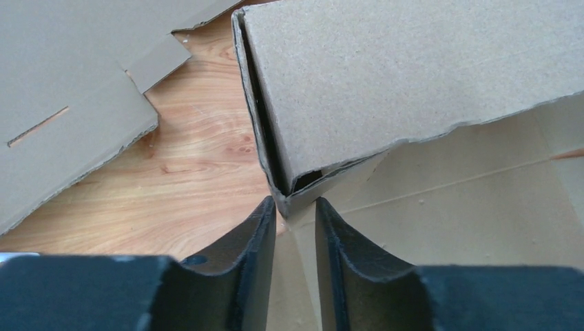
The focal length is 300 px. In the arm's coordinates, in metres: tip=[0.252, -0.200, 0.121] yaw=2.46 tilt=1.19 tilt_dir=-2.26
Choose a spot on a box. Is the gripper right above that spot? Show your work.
Box: pixel (414, 96)
Where the gripper would land: (294, 203)
Gap right in the image ≈ 0.035 m
Gap up in the image ≈ 0.021 m
Image right, in the arm's axes = (cos(yaw), sin(yaw)) = (cos(2.46), sin(2.46)) = (-0.777, 0.630)
Image up, in the arm's axes = (-sin(yaw), cos(yaw)) = (-0.630, -0.777)
Move = gap right · image right + gap up · image up = 0.035 · (-0.777, 0.630) + 0.021 · (-0.630, -0.777) = (-0.040, 0.006) m
New position = tip + move = (0.252, -0.200) + (-0.040, 0.006) = (0.212, -0.194) m
Length of the move = √((-0.040)² + 0.006²) = 0.040 m
Lined up (within 0.02 m)? 0.040 ≥ 0.02, so no
